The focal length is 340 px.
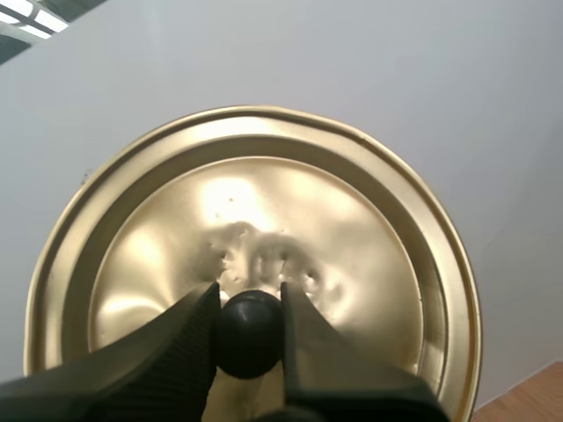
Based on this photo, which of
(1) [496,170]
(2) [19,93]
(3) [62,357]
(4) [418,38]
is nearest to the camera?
(3) [62,357]

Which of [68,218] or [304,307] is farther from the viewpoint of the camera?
[68,218]

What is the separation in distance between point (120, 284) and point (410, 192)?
0.402 feet

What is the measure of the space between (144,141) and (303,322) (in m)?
0.095

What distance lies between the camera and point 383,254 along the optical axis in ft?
0.460

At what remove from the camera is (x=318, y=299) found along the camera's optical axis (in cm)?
13.6

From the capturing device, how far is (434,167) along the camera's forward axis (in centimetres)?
44.1

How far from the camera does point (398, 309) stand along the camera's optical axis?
0.137 meters

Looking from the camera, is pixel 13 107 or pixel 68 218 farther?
pixel 13 107

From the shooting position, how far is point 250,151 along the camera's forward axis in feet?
0.471

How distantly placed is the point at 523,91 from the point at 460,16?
13.5 centimetres

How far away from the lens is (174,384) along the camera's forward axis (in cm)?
7.9

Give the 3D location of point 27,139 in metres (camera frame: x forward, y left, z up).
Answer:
(0.329, 0.250, 0.065)

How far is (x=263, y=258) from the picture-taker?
0.137 meters

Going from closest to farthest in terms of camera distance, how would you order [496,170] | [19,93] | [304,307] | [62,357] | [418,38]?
[304,307] → [62,357] → [19,93] → [418,38] → [496,170]

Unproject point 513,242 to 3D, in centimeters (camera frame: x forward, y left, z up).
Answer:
(49.9, -33.4, -5.3)

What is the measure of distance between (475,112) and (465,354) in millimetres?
390

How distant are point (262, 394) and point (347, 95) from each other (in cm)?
33.4

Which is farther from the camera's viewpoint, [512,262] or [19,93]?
[512,262]

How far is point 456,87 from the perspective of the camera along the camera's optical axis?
41.4 cm

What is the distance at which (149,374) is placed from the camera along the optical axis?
6.6 centimetres

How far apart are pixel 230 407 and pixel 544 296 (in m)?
0.602

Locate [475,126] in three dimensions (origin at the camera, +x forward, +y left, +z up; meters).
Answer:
(0.435, -0.242, 0.102)
